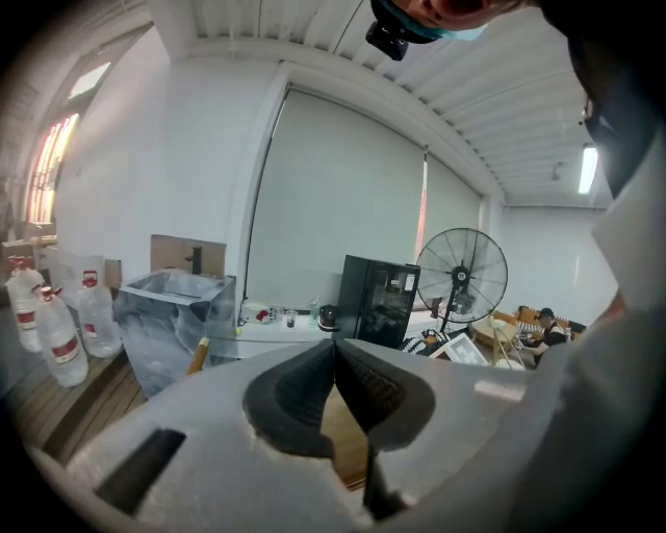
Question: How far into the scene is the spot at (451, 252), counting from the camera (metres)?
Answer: Roughly 1.202 m from the viewpoint.

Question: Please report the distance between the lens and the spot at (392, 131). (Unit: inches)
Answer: Approximately 57.2 in.

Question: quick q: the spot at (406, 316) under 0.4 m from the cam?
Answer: No

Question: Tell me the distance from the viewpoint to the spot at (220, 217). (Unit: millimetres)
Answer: It's about 897 mm away.

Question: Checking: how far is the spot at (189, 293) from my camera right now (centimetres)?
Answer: About 74.5 cm.

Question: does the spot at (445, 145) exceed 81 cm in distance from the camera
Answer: Yes

